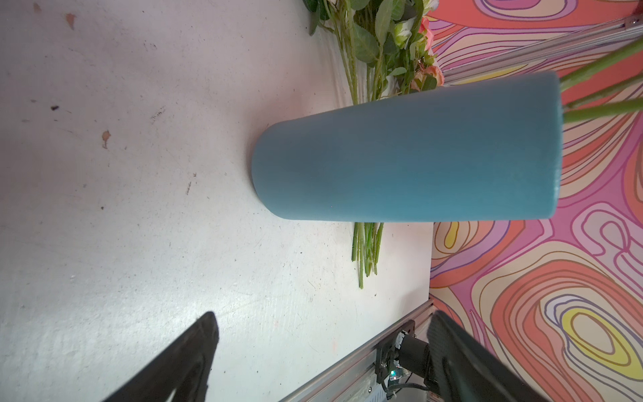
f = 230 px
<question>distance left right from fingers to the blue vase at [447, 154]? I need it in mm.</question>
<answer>64 millimetres to the right to line up with the blue vase at [447, 154].</answer>
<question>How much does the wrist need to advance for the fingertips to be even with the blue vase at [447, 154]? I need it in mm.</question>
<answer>About 50 millimetres, forward only.</answer>
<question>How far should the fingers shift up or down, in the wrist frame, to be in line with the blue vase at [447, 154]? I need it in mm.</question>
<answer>Go 54 millimetres up.</answer>
